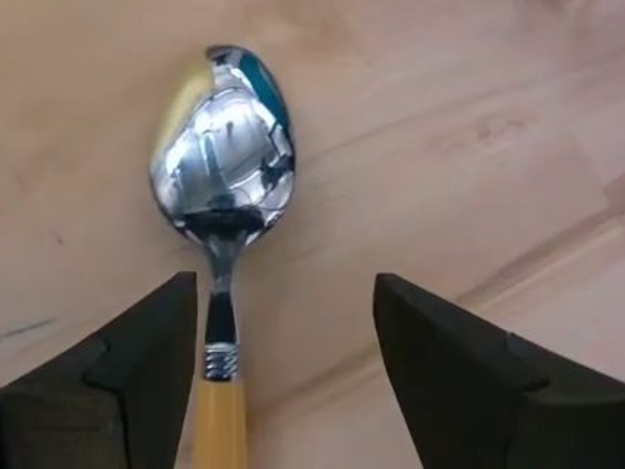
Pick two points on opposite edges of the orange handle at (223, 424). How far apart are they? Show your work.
Real size ≈ 1.4 cm
Endpoints: (196, 424), (245, 424)
Apparent size = 245 - 196 = 49 px
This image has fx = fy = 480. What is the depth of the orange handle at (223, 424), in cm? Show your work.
Distance = focal length * real size / apparent size = 480 * 1.4 / 49 = 13.7 cm
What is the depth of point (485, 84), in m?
0.15
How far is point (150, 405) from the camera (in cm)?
6.9
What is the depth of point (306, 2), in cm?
14.6
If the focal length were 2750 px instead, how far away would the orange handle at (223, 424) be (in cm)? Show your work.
Distance = focal length * real size / apparent size = 2750 * 1.4 / 49 = 78.6 cm
